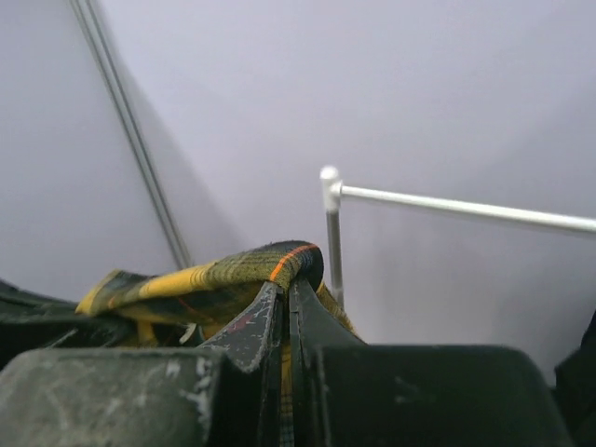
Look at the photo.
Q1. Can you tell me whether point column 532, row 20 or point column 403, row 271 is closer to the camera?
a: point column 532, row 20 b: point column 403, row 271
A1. a

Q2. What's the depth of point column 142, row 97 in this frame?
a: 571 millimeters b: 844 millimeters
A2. b

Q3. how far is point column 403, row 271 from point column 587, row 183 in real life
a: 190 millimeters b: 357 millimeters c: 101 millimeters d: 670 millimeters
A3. b

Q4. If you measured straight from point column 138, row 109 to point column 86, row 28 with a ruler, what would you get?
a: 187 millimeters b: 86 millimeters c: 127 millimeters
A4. a

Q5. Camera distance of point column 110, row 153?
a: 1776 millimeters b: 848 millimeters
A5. b

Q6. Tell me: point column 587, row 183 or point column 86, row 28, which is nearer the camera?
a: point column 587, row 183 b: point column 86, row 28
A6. a

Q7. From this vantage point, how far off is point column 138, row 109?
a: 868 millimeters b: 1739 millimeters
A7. a

